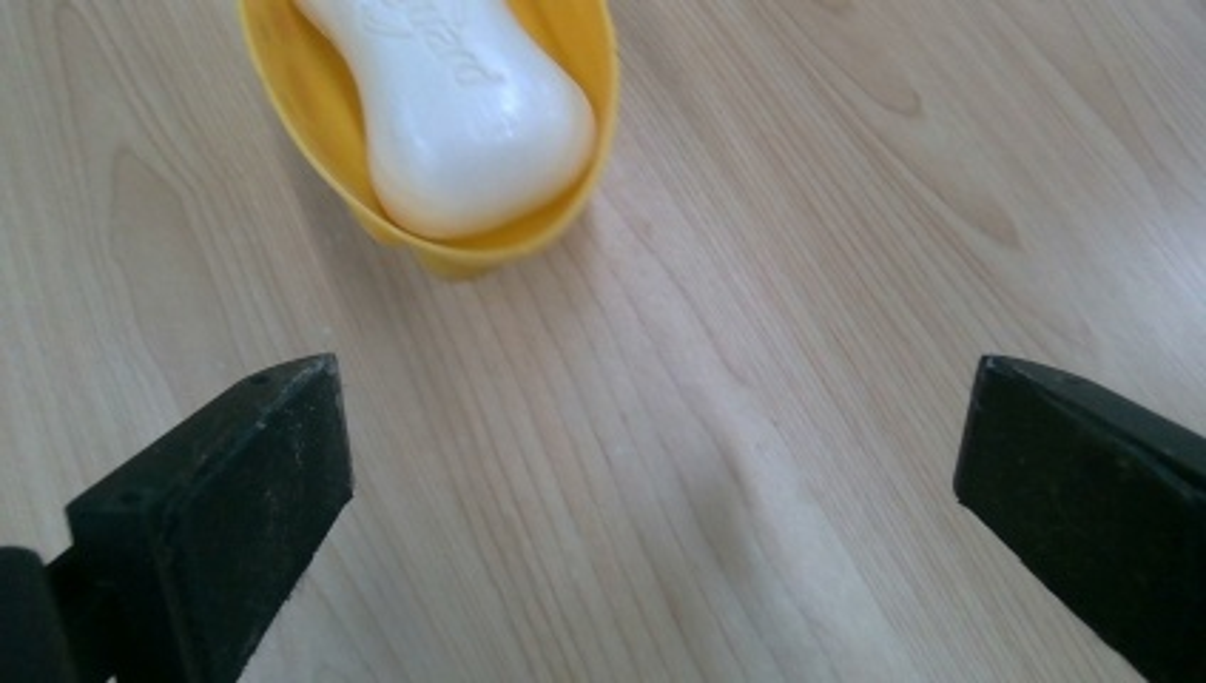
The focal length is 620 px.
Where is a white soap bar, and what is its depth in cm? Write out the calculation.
Pixel: (479, 120)
Endpoints: (367, 125), (540, 53)
Size in pixels = √((540 − 367)² + (125 − 53)²) = 187 px
Actual size ≈ 4.0 cm
Distance = focal length × actual size ÷ size in pixels = 620 × 4.0 ÷ 187 = 13.3 cm
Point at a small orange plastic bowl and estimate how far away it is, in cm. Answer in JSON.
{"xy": [300, 64], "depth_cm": 14.6}
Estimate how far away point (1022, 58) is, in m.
0.199
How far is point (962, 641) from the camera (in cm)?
15.5
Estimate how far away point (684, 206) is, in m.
0.183
